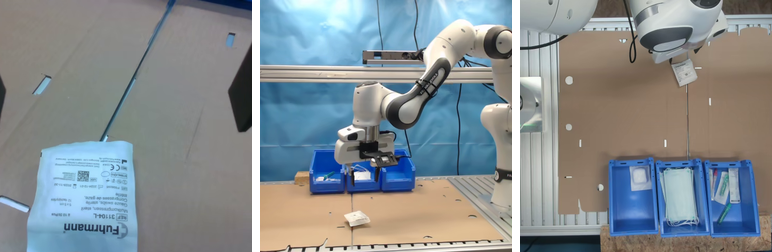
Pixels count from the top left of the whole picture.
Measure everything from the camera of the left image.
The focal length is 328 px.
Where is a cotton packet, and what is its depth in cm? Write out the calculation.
Position in the image: (82, 211)
Edges: (35, 198), (135, 198)
Span in the image = 135 - 35 = 100 px
Physical span ~ 6.9 cm
Depth = focal length * physical span / span in the image = 328 * 6.9 / 100 = 22.6 cm
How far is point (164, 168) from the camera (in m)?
0.274
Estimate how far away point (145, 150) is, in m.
0.286
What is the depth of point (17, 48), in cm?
37.1
